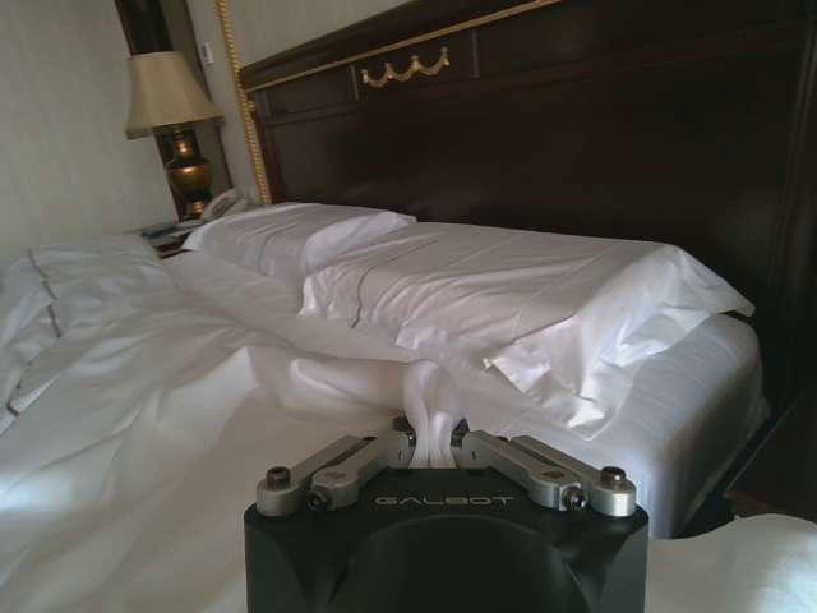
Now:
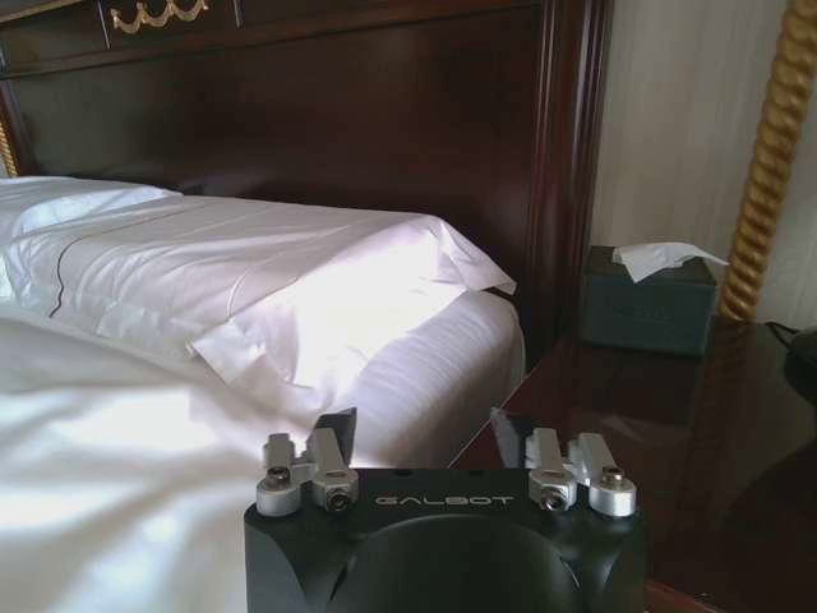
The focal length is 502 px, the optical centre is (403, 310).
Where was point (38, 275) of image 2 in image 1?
[341, 295]
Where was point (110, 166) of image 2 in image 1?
[348, 193]
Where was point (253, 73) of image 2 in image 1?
[488, 115]
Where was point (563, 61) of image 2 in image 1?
out of view
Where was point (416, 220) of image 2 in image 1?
[658, 250]
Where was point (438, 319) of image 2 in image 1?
[686, 343]
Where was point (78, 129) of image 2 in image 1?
[323, 163]
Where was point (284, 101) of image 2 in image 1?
[516, 139]
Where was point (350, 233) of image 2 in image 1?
[602, 265]
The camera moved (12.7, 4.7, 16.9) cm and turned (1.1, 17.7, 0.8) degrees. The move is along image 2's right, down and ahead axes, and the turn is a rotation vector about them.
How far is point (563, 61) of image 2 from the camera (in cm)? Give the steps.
Match in image 1: out of view, so can't triangulate
Depth by eye ≈ 65.9 cm
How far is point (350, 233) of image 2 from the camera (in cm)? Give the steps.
Match in image 1: (602, 265)
Lens distortion: small
With the camera's turn undone = (602, 265) rotated by (-1.1, -17.7, -0.8) degrees = (437, 276)
Shift in x = 437 − 350 = 87 px
Pixels from centre = 437 − 403 = 34 px
Depth = (focal length × move right − pixels from centre × move ahead) / shift = (502 × 12.7 − 34 × 16.9) / 87 = (6375.4 − 574.6) / 87 = 5800.8 / 87 = 66.7 cm
